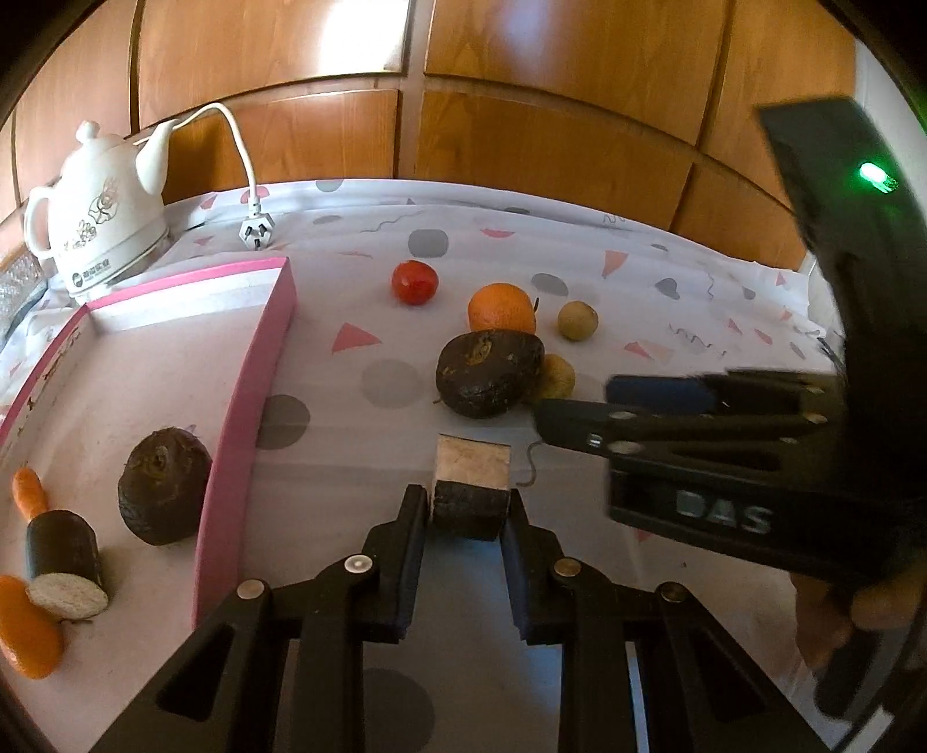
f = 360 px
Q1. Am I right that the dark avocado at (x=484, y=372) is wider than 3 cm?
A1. yes

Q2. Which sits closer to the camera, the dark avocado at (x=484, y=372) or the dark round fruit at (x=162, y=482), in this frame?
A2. the dark round fruit

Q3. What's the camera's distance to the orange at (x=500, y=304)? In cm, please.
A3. about 17.3 cm

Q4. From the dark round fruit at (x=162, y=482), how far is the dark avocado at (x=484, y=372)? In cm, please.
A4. about 12.8 cm

